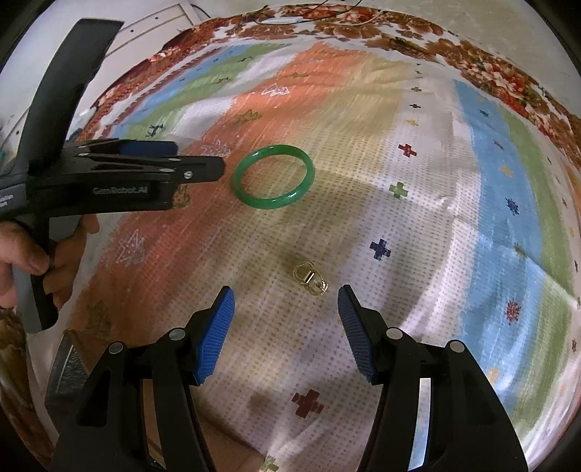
What distance is the spot at pixel (446, 141) from the camera at?
The camera is 0.191 metres from the spot at pixel (446, 141).
What's the 3D distance the spot at pixel (446, 141) to the spot at pixel (106, 237)?
About 0.394 metres, straight-line.
Could you estimate how far the spot at pixel (240, 353) is from the camera?
Somewhere near 0.132 metres.
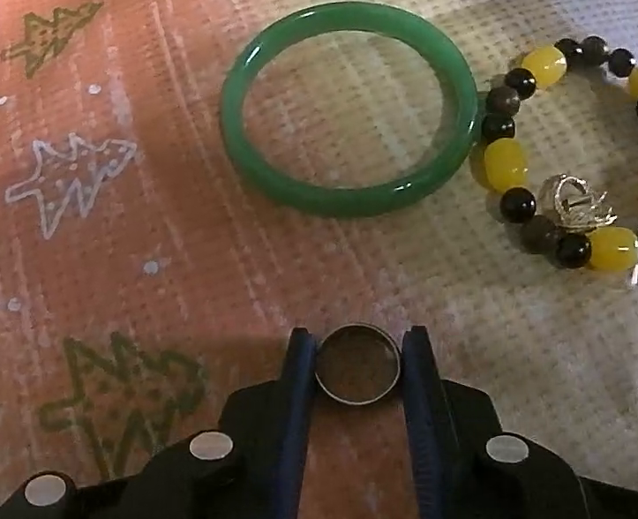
What distance is the spot at pixel (548, 408) from the camera at?
The camera is 0.118 metres from the spot at pixel (548, 408).
What's the 3D distance the spot at pixel (26, 200) to the spot at pixel (199, 300)?
About 0.063 metres, straight-line.
Could you estimate how far the spot at pixel (26, 200) is from the camera?
Somewhere near 0.142 metres.
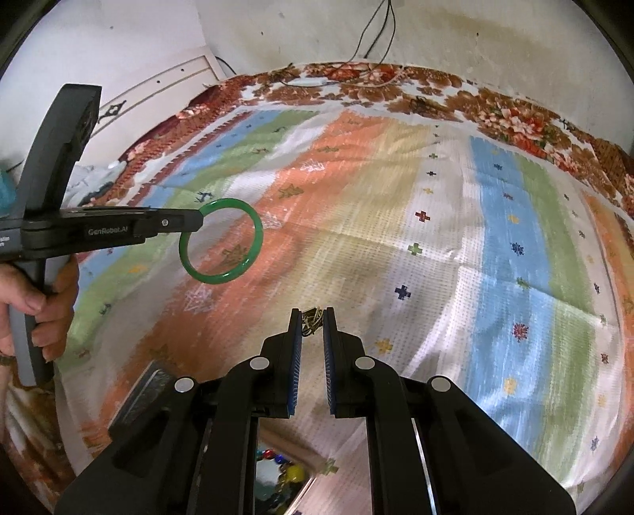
What distance is the spot at pixel (335, 69) from the camera at?
The camera is 0.732 metres from the spot at pixel (335, 69).
What's the 3D distance the spot at pixel (427, 119) to the spot at pixel (335, 257)?
About 0.480 metres, straight-line.
Could you estimate how far the spot at pixel (472, 304) is from the camera?
Somewhere near 0.209 metres.
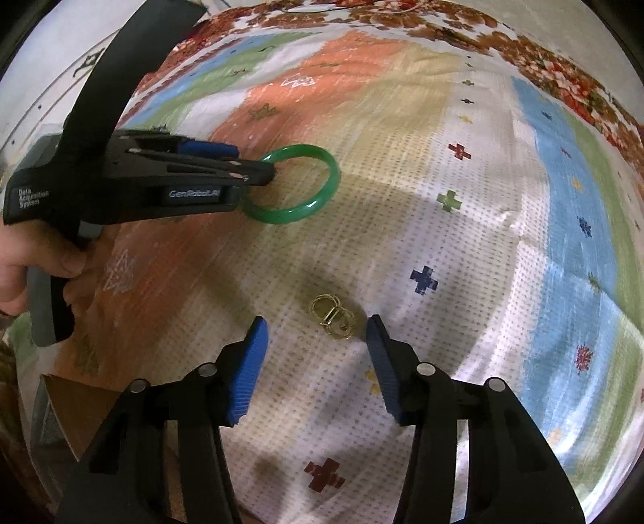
What distance is the spot at pixel (205, 183) from the camera at?
The camera is 0.096 metres from the spot at pixel (205, 183).
What's the 3D distance the spot at pixel (482, 212) to the spot at pixel (512, 233)?
About 0.026 metres, straight-line.
Could you estimate how far the spot at pixel (271, 460) is from the camera?
Somewhere near 0.096 metres.
